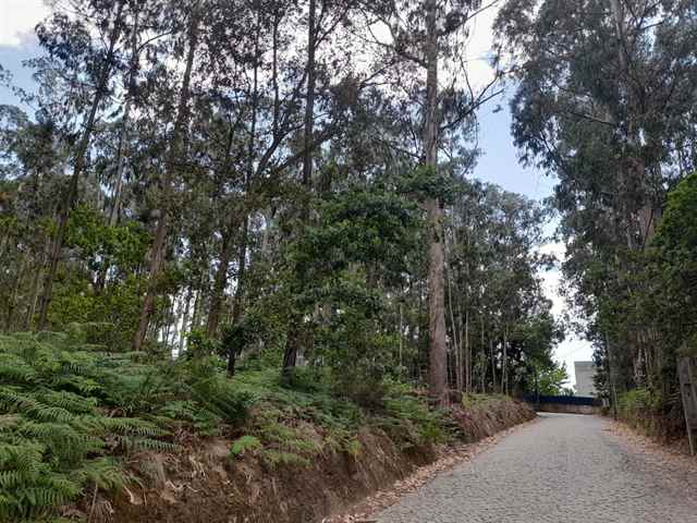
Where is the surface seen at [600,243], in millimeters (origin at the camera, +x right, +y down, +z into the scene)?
(9378, -668, 18094)

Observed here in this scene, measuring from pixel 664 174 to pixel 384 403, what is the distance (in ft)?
33.2

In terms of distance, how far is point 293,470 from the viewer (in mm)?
4668

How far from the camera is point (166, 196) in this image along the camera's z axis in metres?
8.76

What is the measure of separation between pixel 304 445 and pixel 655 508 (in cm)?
375

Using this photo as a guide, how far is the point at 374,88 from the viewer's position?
12.1m

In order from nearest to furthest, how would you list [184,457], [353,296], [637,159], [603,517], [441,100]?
[184,457]
[603,517]
[353,296]
[637,159]
[441,100]

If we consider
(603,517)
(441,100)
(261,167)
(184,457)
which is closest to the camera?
(184,457)

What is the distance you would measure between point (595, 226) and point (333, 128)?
11829 mm

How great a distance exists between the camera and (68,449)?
286 centimetres

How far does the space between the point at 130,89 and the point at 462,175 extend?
14172 millimetres

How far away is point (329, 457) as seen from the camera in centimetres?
548

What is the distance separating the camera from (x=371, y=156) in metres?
12.1

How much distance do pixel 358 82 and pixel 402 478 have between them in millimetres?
8606

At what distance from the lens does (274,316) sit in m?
7.46

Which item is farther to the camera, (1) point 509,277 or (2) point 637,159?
(1) point 509,277

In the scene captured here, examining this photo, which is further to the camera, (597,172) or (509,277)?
(509,277)

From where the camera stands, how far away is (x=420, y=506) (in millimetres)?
5305

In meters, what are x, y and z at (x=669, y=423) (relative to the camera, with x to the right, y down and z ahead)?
(7.57, 3.82, 11.48)

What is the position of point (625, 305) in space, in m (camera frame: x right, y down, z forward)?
(5.44, 0.87, 9.55)

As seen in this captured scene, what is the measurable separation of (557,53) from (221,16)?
32.2 ft

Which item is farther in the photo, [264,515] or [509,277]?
[509,277]

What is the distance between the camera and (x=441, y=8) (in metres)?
14.0
